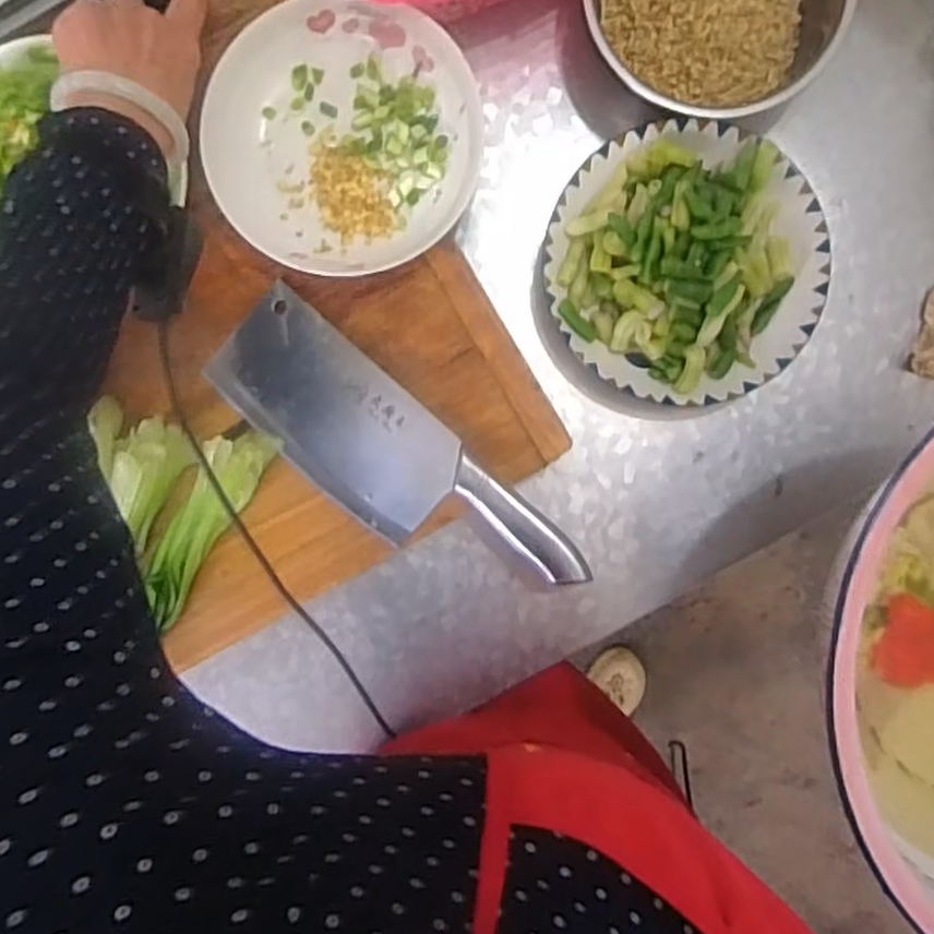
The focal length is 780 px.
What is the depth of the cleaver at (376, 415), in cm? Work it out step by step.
Edge pixels: (258, 302), (579, 584)
Real size ≈ 30.8 cm
Size in pixels = √((579 - 258)² + (584 - 302)²) = 427 px
Depth = focal length × real size / size in pixels = 780 × 30.8 / 427 = 56.3 cm
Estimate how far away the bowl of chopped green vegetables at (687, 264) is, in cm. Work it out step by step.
Edge pixels: (544, 264), (832, 264)
Real size ≈ 20.9 cm
Size in pixels = 832 - 544 = 288 px
Depth = focal length × real size / size in pixels = 780 × 20.9 / 288 = 56.6 cm
